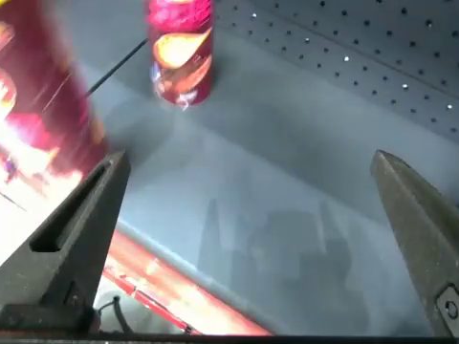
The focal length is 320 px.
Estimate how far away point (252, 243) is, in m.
0.298
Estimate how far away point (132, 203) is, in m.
0.308
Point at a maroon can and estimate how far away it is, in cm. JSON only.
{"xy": [180, 18], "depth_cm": 26.3}
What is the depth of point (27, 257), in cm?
7.4
